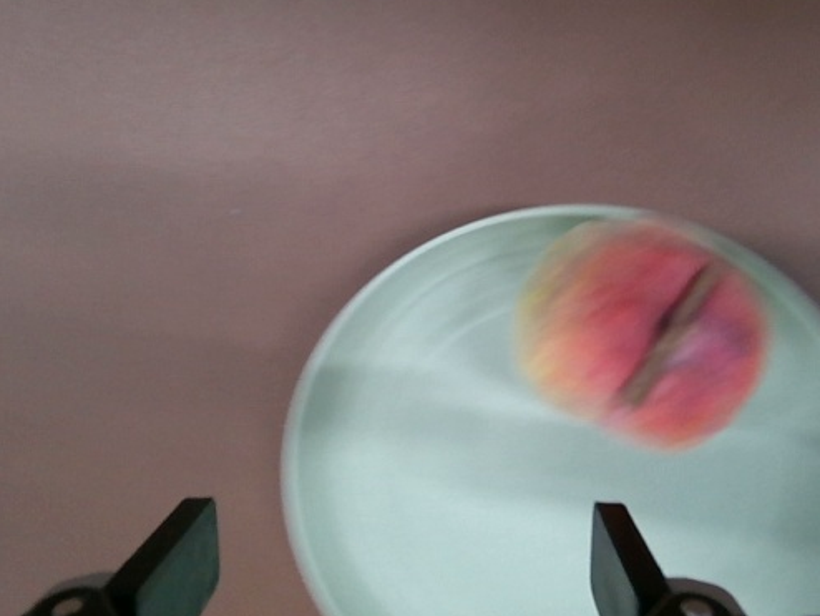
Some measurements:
(1) Give the straight-line distance between the peach at (641,329) and the tool tip.
Solution: I estimate 9.3 centimeters.
